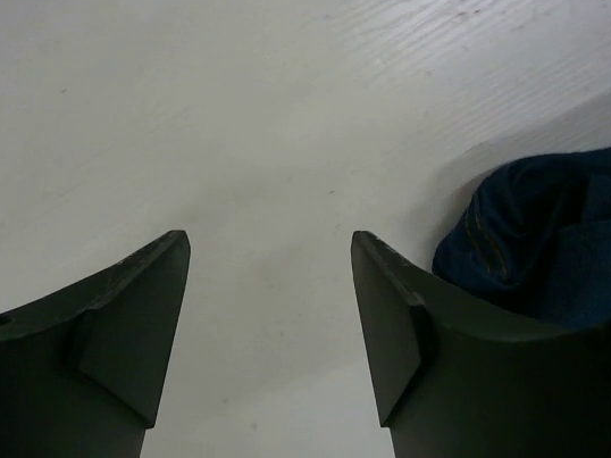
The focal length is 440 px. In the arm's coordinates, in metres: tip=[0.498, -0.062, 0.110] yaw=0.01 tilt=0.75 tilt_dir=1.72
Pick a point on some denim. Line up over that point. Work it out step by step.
Denim: pixel (551, 242)
Spot straight below the gripper: (293, 196)
Error right in the image ≈ 0.128 m
Error up in the image ≈ -0.018 m
Image right, in the arm's axes = (cos(yaw), sin(yaw)) = (cos(0.01), sin(0.01)) = (1.000, 0.010)
Image up, in the arm's axes = (-sin(yaw), cos(yaw)) = (-0.010, 1.000)
Move = error right × image right + error up × image up = 0.128 × (1.000, 0.010) + (-0.018) × (-0.010, 1.000) = (0.128, -0.017) m
New position = tip + move = (0.498, -0.062) + (0.128, -0.017) = (0.626, -0.079) m
Length of the move = √(0.128² + (-0.017)²) = 0.129 m
Lined up before the move (within 0.02 m)? 0.129 ≥ 0.02, so no
